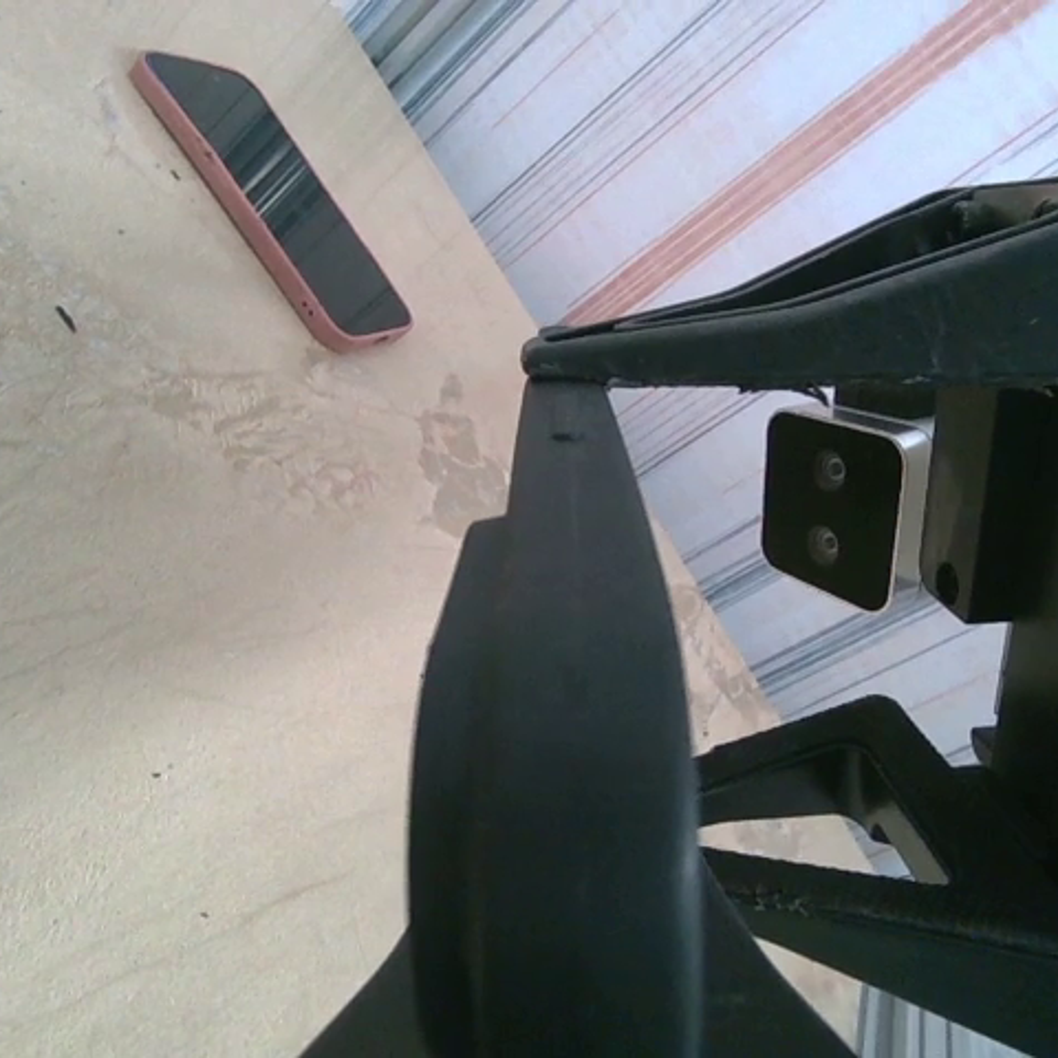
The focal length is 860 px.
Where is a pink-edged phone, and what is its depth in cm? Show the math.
Location: (274, 199)
Edge pixels: (174, 56), (377, 341)
Size in the image = sqrt((377 - 174)**2 + (341 - 56)**2) = 350 px
True size ~ 15.1 cm
Distance from the camera = focal length * true size / size in the image = 860 * 15.1 / 350 = 37.1 cm
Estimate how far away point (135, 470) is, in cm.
25.4
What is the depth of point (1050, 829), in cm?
12.9
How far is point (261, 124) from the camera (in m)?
0.40
